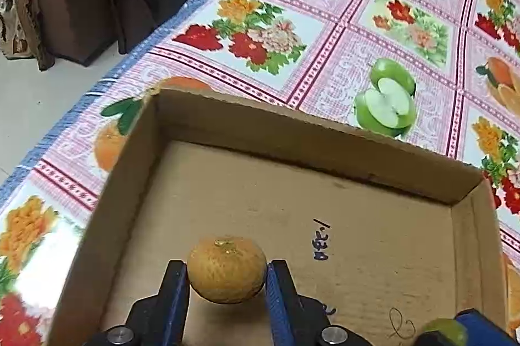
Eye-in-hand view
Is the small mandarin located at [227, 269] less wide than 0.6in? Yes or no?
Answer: No
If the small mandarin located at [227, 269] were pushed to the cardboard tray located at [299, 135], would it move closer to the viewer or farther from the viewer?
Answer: Farther
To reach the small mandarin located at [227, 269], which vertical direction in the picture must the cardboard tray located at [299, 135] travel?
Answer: Down
